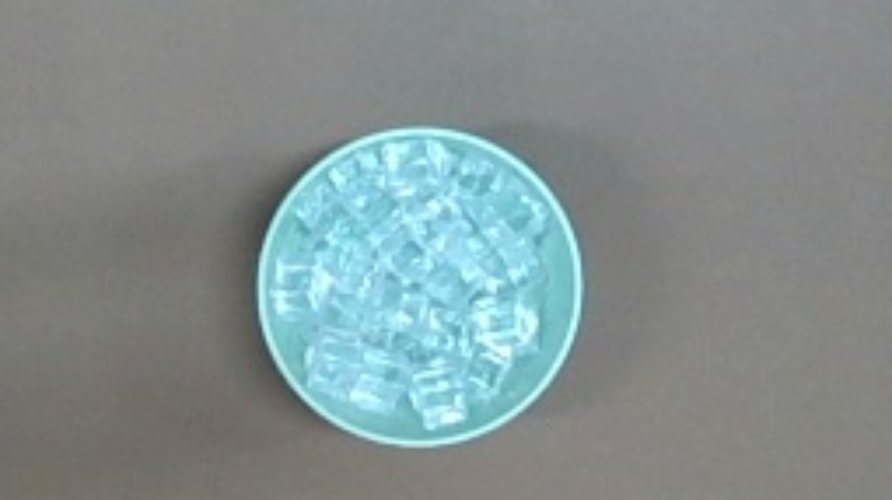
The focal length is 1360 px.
* **the bowl at column 274, row 295_width:** 137 mm
* **measured depth of the bowl at column 274, row 295:** 571 mm
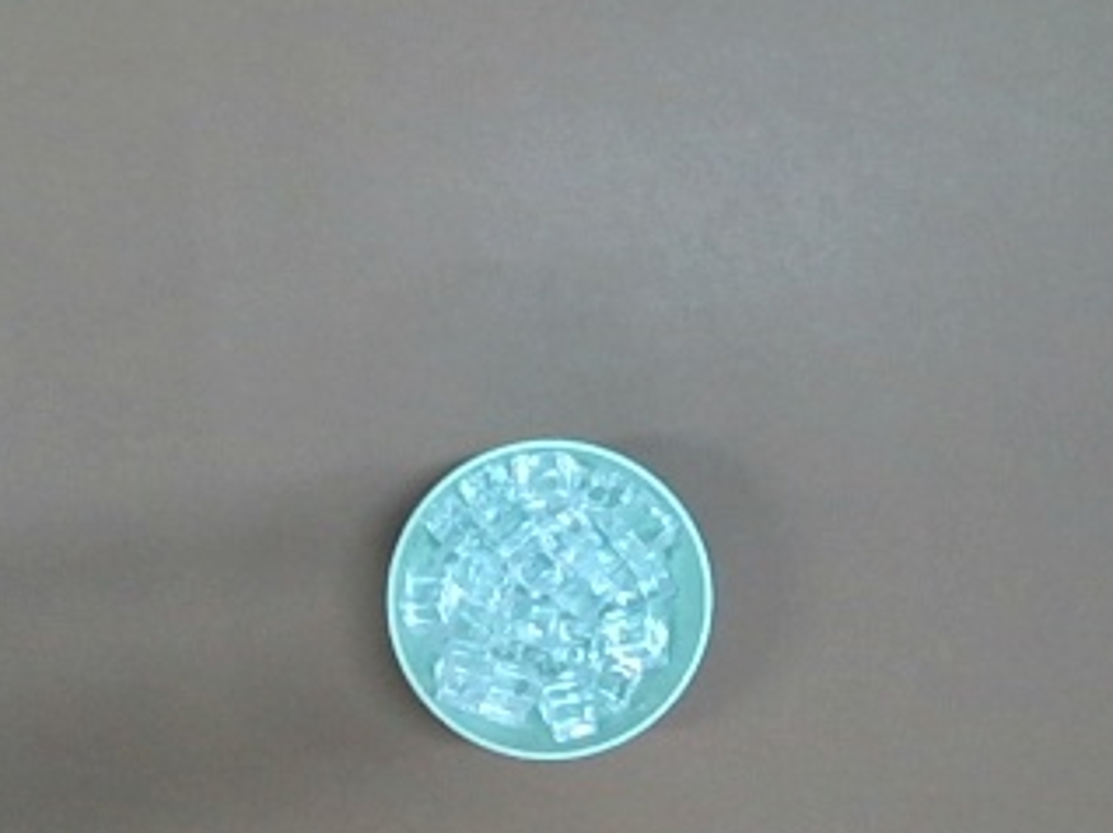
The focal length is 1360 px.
* **the green bowl at column 554, row 600_width:** 137 mm
* **measured depth of the green bowl at column 554, row 600:** 582 mm
